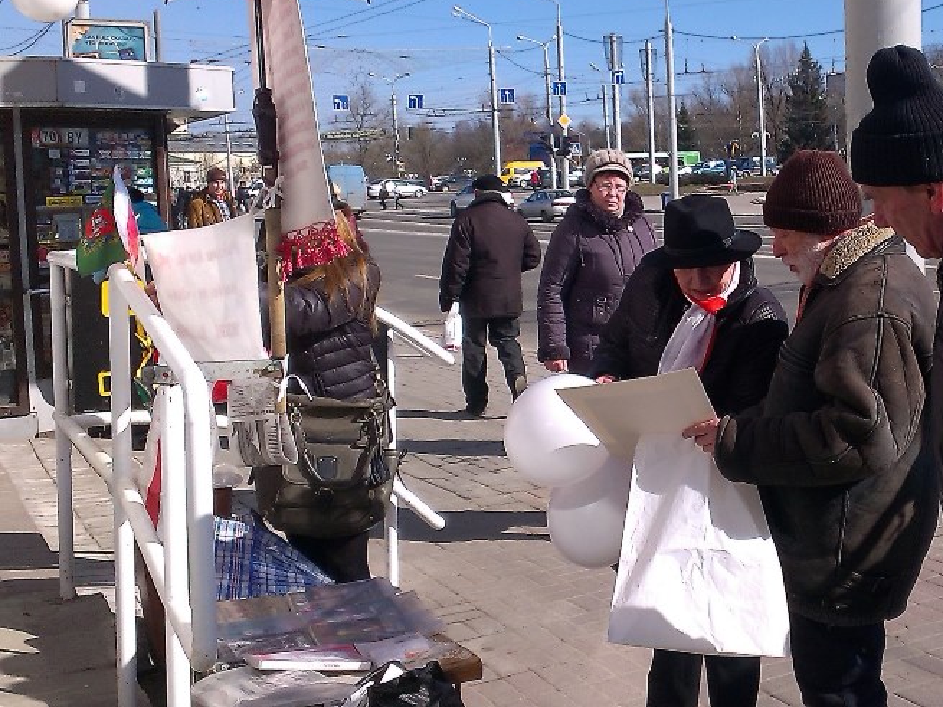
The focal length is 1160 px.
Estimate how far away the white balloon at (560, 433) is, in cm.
303.3
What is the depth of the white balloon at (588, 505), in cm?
302.0
